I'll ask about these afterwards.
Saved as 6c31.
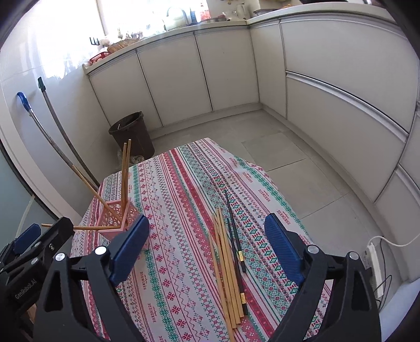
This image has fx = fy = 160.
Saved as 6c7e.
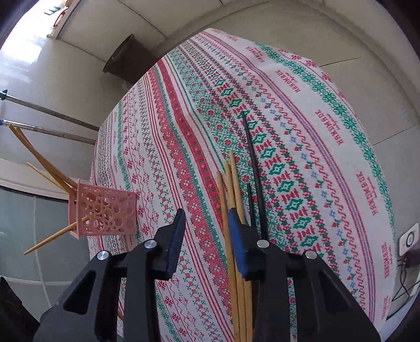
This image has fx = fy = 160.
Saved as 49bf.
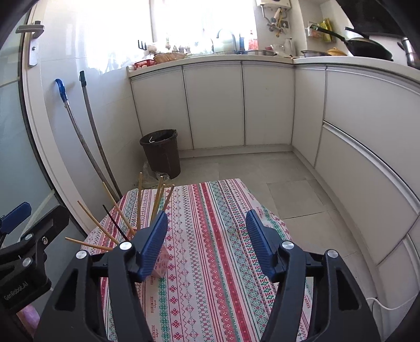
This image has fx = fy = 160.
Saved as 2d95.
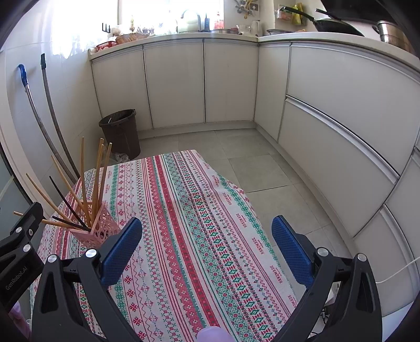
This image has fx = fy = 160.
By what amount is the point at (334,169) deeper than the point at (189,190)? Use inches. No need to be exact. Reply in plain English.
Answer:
Roughly 5 in farther from the camera.
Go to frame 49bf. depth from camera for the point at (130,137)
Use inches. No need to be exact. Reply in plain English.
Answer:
40 in or so.
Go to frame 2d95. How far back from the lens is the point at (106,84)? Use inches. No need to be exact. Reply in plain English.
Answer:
Somewhere near 34 in.
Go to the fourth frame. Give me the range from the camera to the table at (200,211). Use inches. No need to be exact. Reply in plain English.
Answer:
I'd estimate 14 in.
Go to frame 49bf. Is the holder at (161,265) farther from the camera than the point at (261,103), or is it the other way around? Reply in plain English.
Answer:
The point at (261,103) lies farther out.
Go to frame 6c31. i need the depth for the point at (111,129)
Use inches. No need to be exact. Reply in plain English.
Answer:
Approximately 37 in.
